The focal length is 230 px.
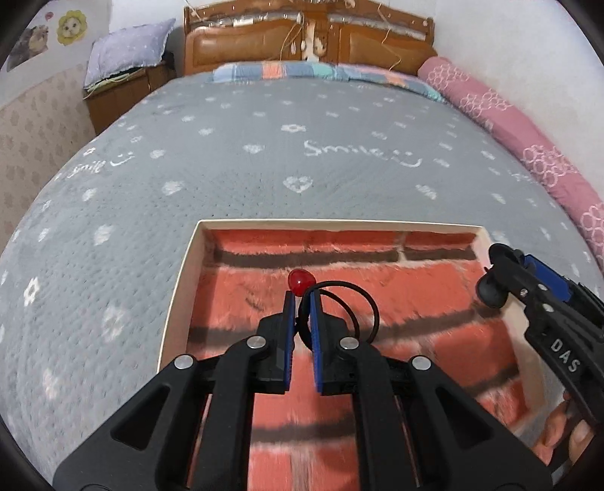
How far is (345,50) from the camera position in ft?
3.712

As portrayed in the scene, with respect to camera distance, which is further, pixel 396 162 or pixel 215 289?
pixel 396 162

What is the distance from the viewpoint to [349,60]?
117.1 centimetres

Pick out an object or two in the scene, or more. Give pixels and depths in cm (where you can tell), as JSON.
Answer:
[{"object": "purple pillow", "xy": [128, 53]}, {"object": "shallow cream box", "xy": [181, 280], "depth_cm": 17.4}, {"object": "wooden headboard", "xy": [302, 42], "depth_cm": 108.6}, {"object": "clip", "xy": [493, 289], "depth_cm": 12.4}, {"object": "pink rolled quilt", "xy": [529, 136]}]

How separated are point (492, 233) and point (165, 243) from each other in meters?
0.463

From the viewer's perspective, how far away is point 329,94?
28.61 inches

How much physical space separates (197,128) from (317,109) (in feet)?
1.063

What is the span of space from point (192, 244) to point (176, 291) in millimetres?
51

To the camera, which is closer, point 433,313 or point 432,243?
point 433,313

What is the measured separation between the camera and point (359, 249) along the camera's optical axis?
0.240 meters

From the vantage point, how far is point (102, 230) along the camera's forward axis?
0.239 meters

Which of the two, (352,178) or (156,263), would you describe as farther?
(352,178)

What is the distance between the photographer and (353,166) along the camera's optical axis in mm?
362

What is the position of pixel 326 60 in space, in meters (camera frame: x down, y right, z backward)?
(-1.166, 0.159, -1.182)

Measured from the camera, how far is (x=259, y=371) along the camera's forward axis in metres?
0.065

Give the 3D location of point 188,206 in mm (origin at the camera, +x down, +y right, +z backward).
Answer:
(-44, -148, -279)

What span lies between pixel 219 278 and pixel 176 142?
36.8cm

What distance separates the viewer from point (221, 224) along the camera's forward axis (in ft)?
0.714
